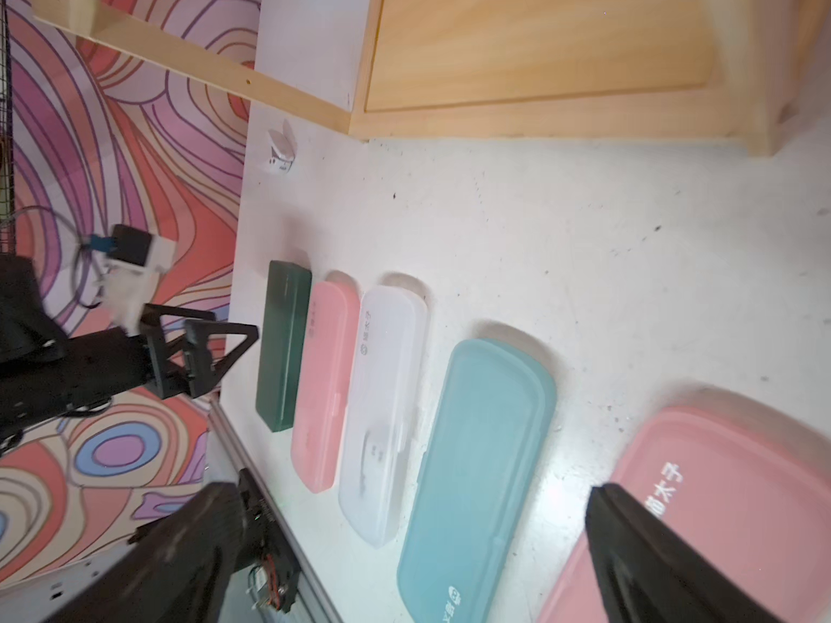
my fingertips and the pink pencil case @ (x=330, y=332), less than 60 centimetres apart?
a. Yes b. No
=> a
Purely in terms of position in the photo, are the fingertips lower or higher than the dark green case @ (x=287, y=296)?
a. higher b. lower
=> b
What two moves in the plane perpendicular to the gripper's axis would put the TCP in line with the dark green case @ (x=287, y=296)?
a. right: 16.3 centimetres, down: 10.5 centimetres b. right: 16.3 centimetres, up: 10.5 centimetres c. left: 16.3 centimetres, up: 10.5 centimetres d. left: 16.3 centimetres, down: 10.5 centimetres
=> d
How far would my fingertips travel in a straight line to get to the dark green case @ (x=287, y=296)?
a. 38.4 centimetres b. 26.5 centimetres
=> a
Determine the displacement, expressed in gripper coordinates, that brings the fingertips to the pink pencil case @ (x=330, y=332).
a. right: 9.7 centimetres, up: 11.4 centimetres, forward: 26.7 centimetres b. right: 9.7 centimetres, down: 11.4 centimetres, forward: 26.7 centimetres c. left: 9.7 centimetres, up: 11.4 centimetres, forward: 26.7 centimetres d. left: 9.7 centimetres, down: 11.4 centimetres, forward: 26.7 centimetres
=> d
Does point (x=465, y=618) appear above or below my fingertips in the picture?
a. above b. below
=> b
